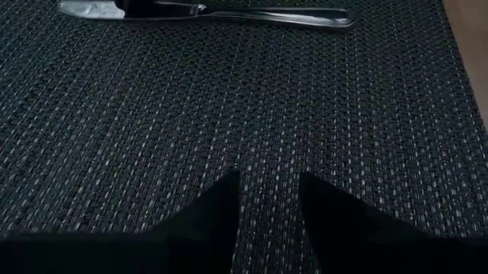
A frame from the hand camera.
1. How far forward must the end effector still travel before its fingertips draw even with the silver knife (cm)? Number only.
10.6
2. What move in the plane normal to the approach direction makes the tool tip face the silver knife head-on (cm)?
right: 5.5; up: 7.7
3. The grey placemat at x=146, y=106 closer than 6cm to the fingertips?
No.
